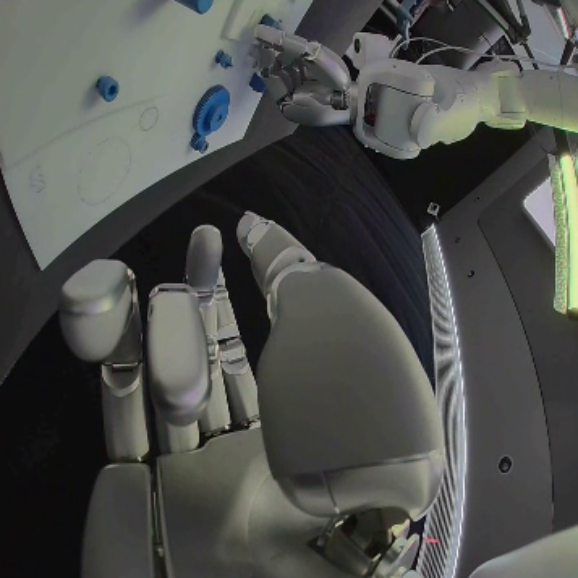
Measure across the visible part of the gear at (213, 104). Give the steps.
True size ~ 5.6 cm
Endpoints: (200, 133), (222, 88)
Size in pixels = sqrt((222 - 200)**2 + (133 - 88)**2) = 50 px
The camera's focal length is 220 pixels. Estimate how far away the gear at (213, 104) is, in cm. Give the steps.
Depth = focal length * true size / size in pixels = 220 * 5.6 / 50 = 24.6 cm
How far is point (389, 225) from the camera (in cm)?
176.9
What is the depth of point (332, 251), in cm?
114.8
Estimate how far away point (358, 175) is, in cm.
183.9
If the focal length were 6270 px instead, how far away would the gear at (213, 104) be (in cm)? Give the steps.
Depth = focal length * true size / size in pixels = 6270 * 5.6 / 50 = 702.2 cm
